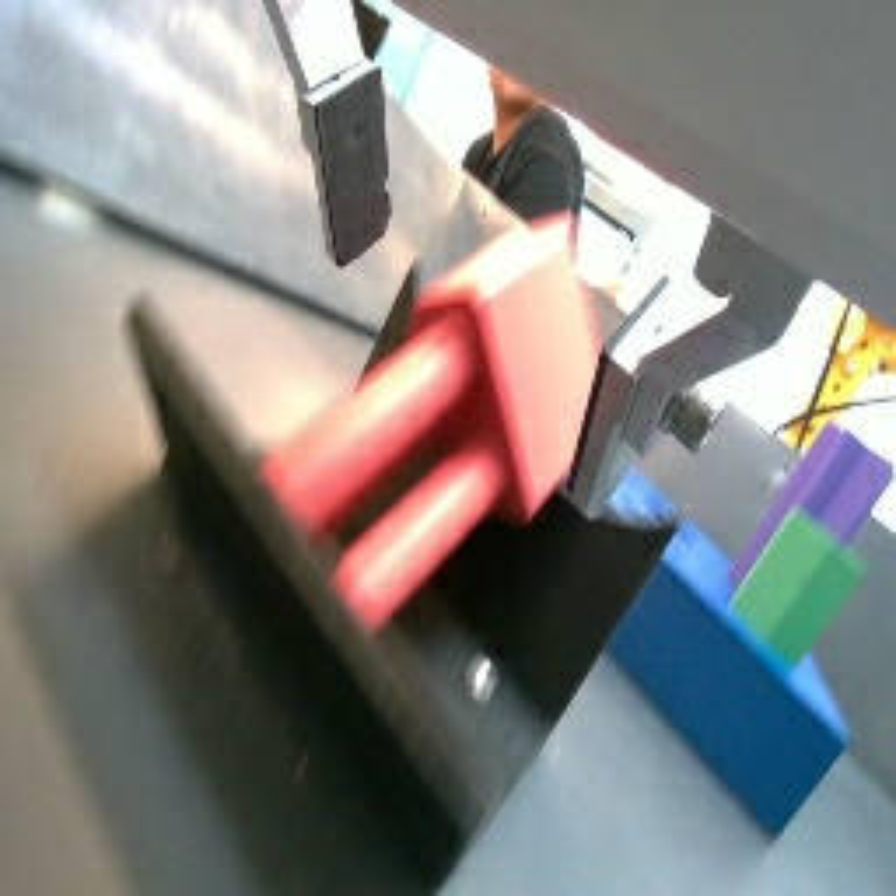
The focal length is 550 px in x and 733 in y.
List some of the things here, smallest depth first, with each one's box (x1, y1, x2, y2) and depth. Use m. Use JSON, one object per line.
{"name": "red plastic block", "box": [262, 220, 598, 630], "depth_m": 0.142}
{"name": "blue block", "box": [609, 522, 847, 833], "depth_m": 0.250}
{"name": "green block", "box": [732, 508, 868, 665], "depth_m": 0.268}
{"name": "purple block", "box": [732, 424, 892, 584], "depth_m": 0.323}

